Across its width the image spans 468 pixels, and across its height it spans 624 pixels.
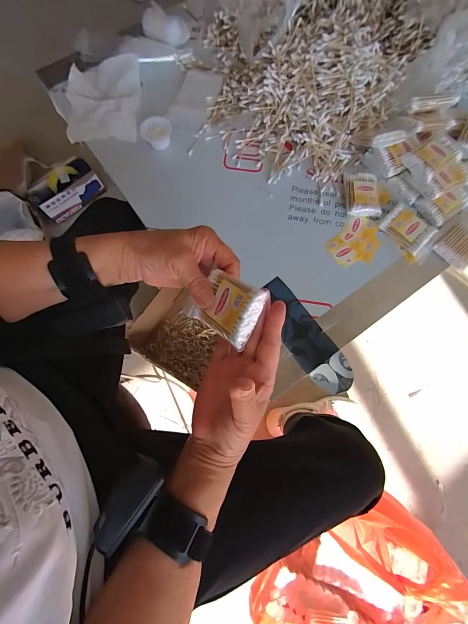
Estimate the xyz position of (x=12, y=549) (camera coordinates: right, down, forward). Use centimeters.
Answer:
(-10.8, 11.7, 14.7)

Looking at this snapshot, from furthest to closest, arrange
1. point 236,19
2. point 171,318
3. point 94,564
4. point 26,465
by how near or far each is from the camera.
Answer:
point 171,318, point 236,19, point 94,564, point 26,465

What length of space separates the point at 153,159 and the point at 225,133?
0.453 feet

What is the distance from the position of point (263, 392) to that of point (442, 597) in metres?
0.416

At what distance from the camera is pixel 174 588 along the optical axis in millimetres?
226

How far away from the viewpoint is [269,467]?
36.4 cm

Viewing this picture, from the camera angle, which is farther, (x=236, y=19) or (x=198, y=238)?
(x=236, y=19)

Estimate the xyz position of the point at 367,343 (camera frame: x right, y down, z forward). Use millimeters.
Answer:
(403, 96, 874)

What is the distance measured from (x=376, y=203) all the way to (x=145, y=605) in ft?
1.831

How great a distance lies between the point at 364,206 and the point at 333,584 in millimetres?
673

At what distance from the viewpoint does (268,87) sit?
0.487 m

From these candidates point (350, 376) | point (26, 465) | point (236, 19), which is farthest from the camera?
point (236, 19)

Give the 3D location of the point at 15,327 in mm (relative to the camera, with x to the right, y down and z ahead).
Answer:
(-226, 16, 314)

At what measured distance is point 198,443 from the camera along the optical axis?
0.283 metres

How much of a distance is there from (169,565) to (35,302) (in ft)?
0.868

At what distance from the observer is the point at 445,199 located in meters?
0.463

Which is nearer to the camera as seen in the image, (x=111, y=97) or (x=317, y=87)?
(x=317, y=87)

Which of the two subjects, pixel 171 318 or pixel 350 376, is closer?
pixel 350 376

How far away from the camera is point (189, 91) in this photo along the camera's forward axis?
55.7 cm

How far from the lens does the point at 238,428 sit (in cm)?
25.1

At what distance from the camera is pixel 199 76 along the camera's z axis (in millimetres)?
575

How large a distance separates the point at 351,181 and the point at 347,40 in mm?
225

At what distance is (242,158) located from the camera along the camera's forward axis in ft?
1.739
